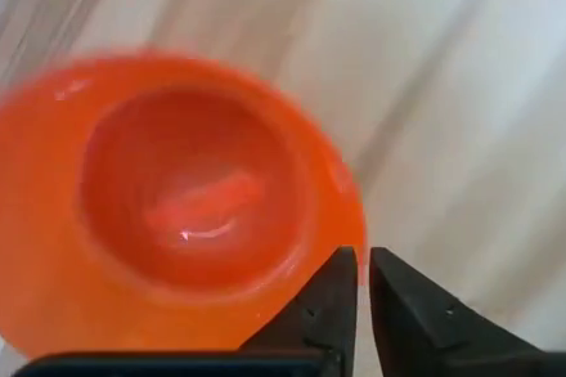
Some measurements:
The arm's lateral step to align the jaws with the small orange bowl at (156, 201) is 7.6 centimeters to the left.
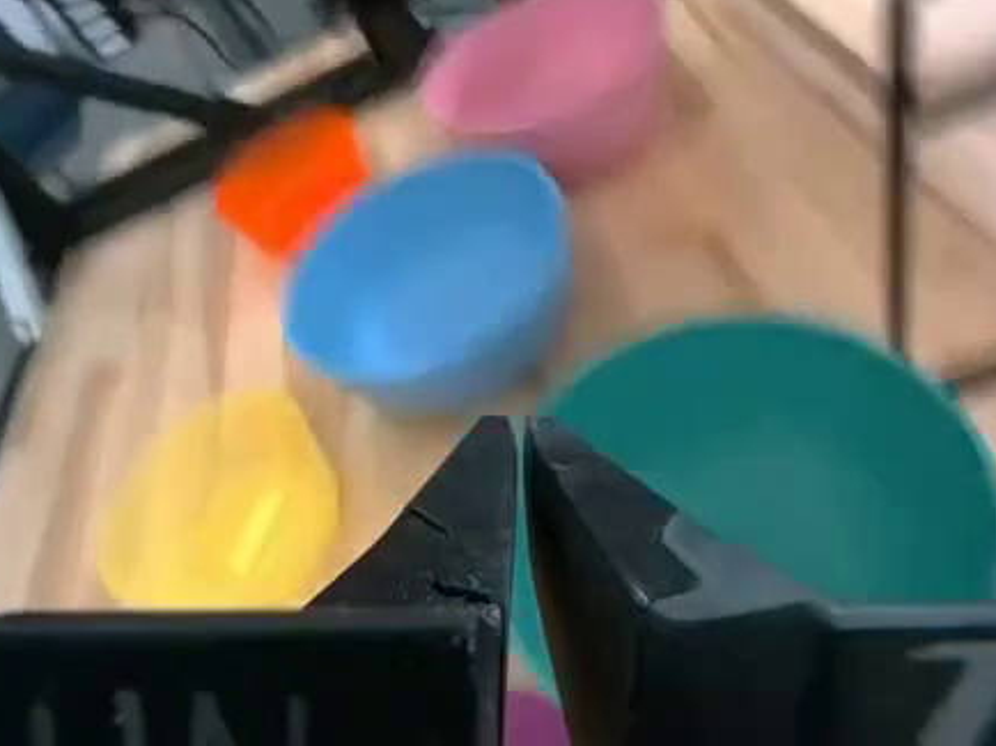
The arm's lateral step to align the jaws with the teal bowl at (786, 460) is 11.1 centimeters to the right.
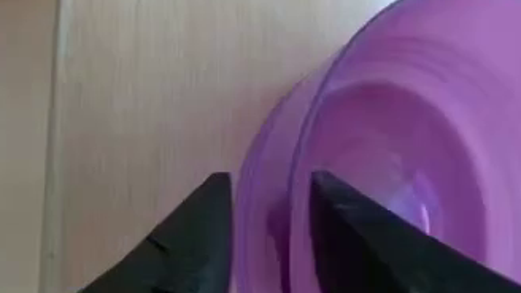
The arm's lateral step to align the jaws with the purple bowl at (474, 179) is 5.7 centimeters to the right.
